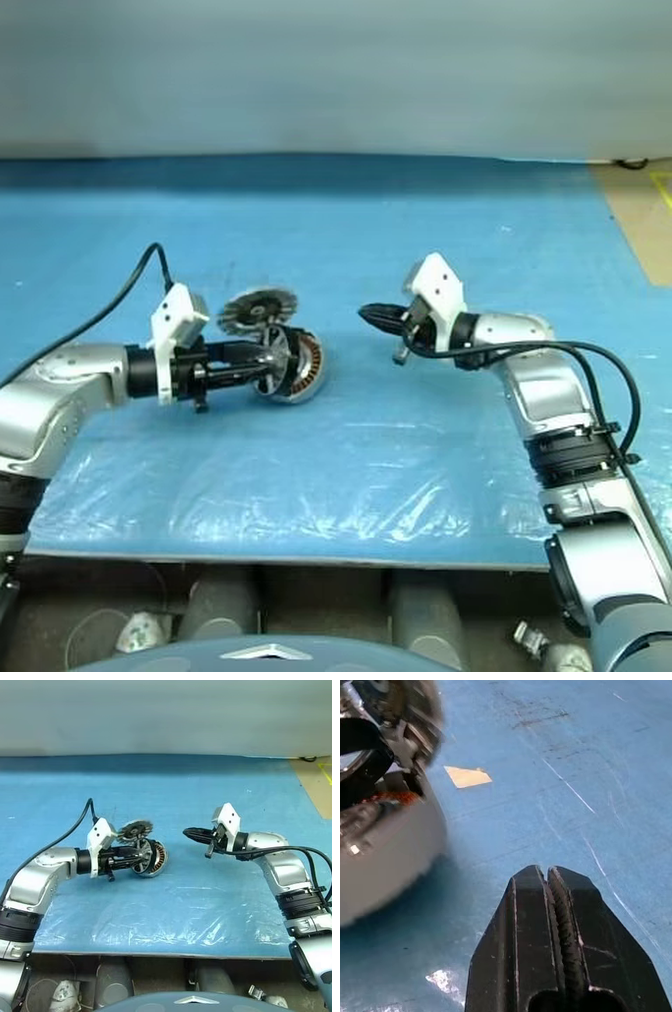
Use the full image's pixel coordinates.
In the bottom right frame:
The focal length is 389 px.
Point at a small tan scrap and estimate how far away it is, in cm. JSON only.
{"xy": [468, 776], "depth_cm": 27.0}
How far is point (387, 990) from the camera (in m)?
0.16
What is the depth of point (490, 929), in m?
0.08
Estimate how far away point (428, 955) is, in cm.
17.6
